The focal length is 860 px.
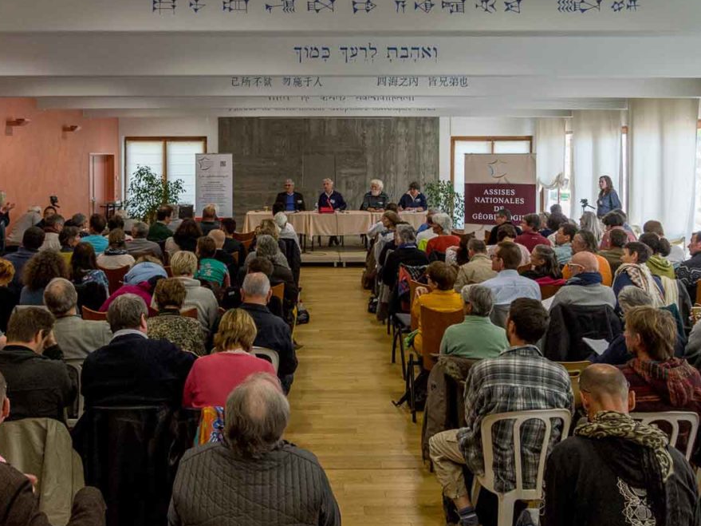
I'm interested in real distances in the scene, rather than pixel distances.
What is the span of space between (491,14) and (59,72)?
5083 mm

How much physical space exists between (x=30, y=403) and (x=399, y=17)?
4347 mm

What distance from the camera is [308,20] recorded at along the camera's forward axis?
6522 mm

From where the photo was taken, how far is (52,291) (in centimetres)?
444

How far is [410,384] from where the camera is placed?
641 centimetres

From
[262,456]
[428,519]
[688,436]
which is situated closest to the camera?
[262,456]

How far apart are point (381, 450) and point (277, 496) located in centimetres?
313

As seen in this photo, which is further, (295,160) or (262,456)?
(295,160)

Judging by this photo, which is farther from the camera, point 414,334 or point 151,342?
point 414,334

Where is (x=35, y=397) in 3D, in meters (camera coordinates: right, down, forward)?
(-1.23, 0.52, 3.36)

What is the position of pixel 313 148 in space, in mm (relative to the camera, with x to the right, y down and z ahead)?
(-851, -2591, 19475)

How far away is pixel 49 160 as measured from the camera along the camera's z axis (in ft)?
51.2

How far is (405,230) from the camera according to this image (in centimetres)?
873

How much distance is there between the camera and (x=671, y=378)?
3.43 metres

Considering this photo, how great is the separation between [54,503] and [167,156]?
1814 cm

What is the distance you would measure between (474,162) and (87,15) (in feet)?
22.2

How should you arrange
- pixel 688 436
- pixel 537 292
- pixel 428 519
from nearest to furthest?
pixel 688 436, pixel 428 519, pixel 537 292

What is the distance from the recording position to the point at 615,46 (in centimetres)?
955

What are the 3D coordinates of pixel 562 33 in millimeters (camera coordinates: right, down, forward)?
(1669, -1800, 6714)

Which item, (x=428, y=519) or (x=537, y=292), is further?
(x=537, y=292)

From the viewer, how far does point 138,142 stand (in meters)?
20.8

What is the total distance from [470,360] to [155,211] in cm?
1449

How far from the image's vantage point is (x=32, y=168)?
14698 mm
